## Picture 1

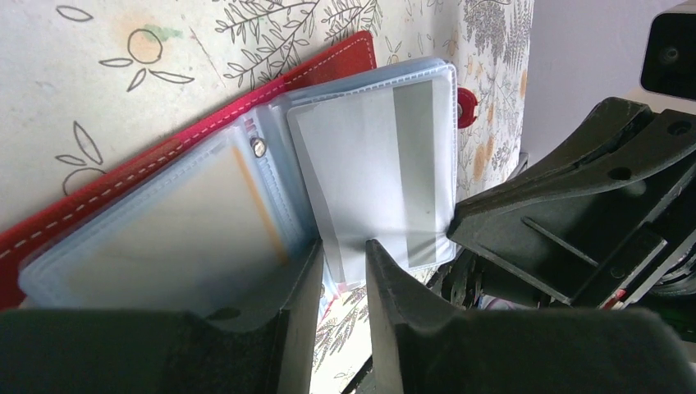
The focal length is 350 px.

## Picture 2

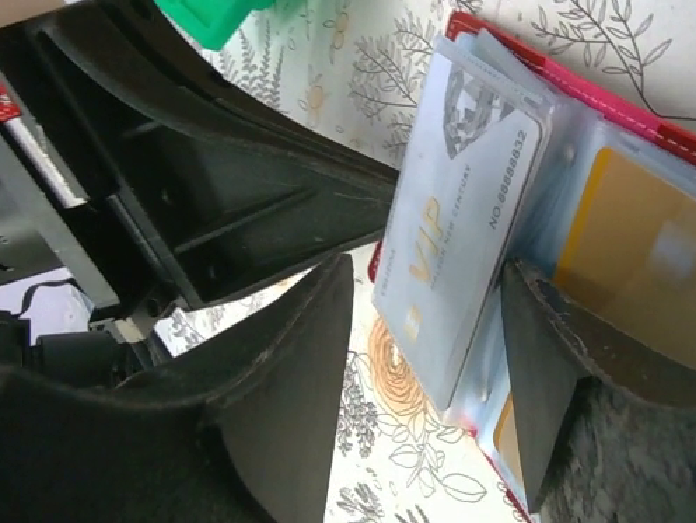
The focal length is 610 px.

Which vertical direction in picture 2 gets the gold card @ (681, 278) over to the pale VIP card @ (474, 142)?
Up

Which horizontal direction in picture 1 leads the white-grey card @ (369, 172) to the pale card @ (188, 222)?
Left

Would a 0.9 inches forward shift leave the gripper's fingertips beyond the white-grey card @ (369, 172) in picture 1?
Yes

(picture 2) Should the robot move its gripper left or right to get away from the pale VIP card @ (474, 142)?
Left

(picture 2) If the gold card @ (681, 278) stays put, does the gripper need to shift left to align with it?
No

